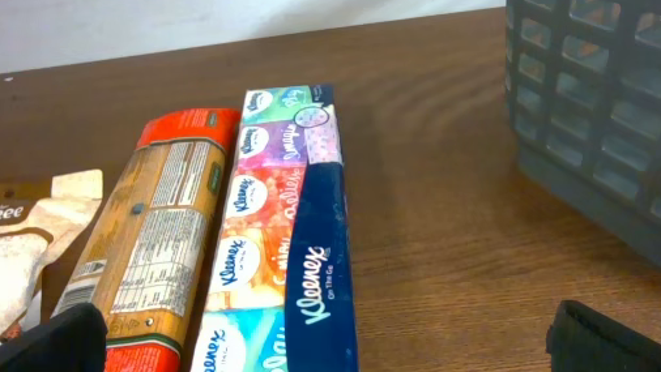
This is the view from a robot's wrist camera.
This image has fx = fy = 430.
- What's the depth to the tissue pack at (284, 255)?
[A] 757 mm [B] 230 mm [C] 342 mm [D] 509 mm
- B
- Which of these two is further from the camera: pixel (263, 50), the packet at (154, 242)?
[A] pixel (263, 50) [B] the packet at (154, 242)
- A
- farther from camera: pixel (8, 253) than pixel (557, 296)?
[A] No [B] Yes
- B
